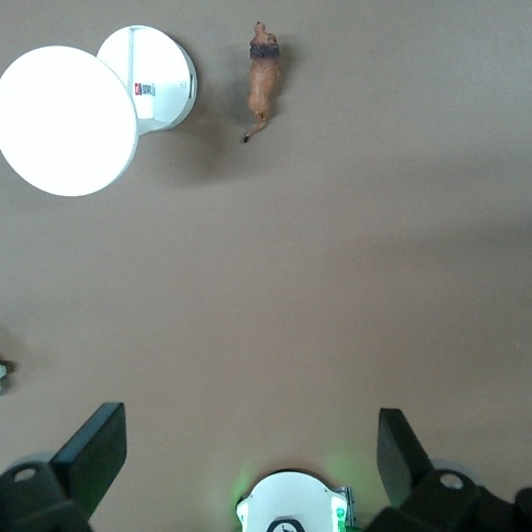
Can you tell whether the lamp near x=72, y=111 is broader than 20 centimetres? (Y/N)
N

